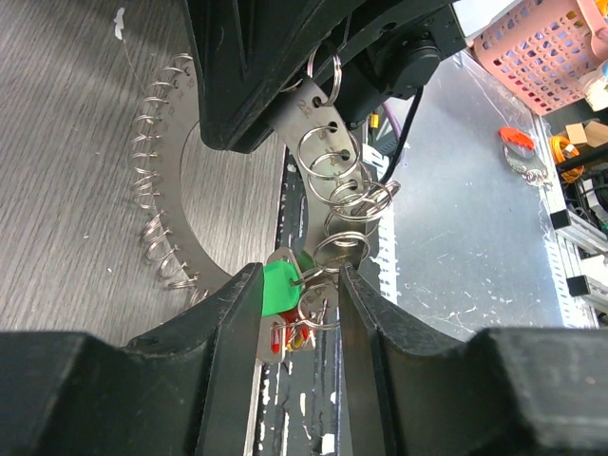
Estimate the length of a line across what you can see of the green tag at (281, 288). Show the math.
True span ≈ 2.2 cm
Endpoints: (281, 312), (283, 261)
Span in pixels = √((283 − 281)² + (312 − 261)²) = 51 px
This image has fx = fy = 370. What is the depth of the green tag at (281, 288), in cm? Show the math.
Distance = focal length × true span ÷ span in pixels = 370 × 2.2 ÷ 51 = 16.0 cm
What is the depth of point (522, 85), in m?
0.690
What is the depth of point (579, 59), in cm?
62.0
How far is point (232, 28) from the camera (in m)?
0.132
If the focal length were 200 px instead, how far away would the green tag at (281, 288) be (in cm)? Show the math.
Distance = focal length × true span ÷ span in pixels = 200 × 2.2 ÷ 51 = 8.6 cm
